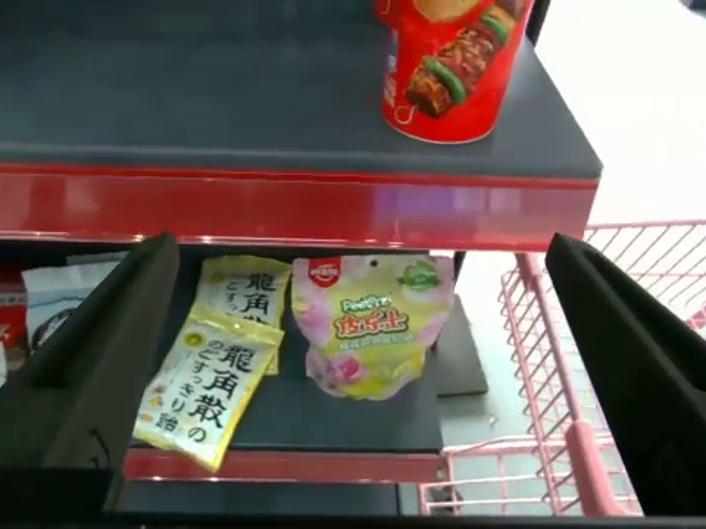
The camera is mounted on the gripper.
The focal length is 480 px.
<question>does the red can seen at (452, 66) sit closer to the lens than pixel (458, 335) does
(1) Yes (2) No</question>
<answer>1</answer>
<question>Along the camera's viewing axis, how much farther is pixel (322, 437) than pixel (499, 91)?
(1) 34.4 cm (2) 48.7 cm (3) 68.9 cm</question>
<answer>1</answer>
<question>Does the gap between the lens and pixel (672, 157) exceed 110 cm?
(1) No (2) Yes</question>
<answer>2</answer>
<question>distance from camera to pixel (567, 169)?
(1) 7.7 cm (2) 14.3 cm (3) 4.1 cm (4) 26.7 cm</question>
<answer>4</answer>
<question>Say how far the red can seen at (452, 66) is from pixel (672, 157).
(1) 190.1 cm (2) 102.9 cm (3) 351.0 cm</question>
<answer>1</answer>
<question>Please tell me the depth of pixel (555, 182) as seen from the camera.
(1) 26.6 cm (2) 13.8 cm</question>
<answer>1</answer>
